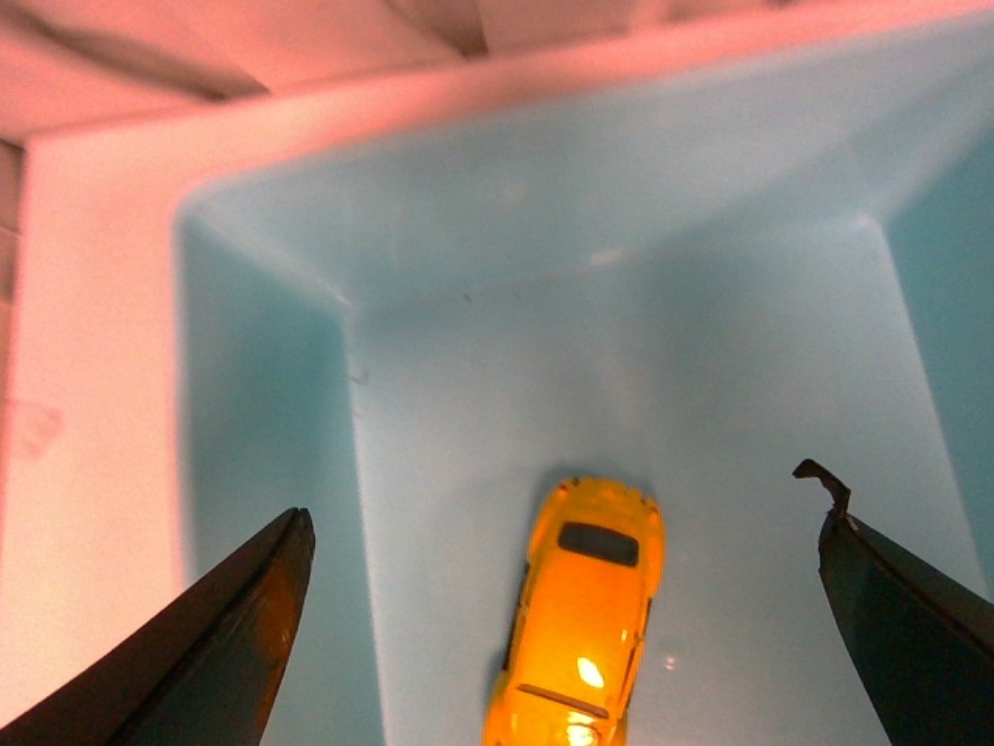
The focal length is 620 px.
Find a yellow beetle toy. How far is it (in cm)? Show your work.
Pixel: (578, 614)
Opposite edges: (517, 606), (645, 634)
Size in pixels = √((645 − 517)² + (634 − 606)²) = 131 px
True size ≈ 4.2 cm
Depth = focal length × true size / size in pixels = 620 × 4.2 / 131 = 19.9 cm
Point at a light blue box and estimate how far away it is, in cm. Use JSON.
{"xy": [622, 264], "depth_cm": 24.9}
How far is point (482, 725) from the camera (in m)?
0.220
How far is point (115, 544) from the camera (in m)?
0.256
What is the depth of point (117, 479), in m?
0.262
